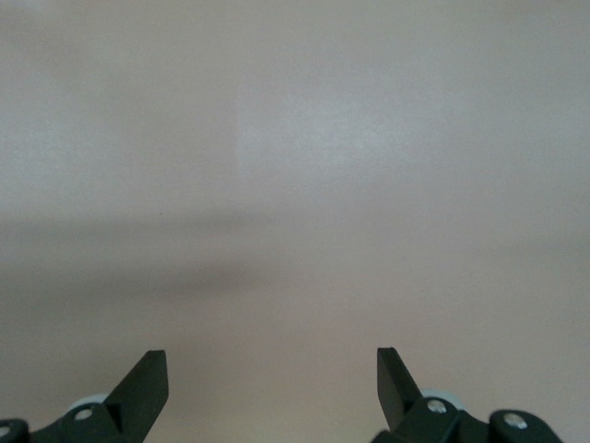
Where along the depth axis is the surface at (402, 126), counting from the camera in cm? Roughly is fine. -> About 58 cm
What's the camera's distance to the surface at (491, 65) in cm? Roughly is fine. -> About 57 cm
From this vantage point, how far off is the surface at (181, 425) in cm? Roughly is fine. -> About 63 cm
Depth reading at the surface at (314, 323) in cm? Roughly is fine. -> About 62 cm
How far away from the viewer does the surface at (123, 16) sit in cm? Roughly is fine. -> About 54 cm
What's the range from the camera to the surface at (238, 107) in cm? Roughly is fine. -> About 56 cm
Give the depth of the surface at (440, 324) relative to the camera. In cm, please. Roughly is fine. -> About 63 cm
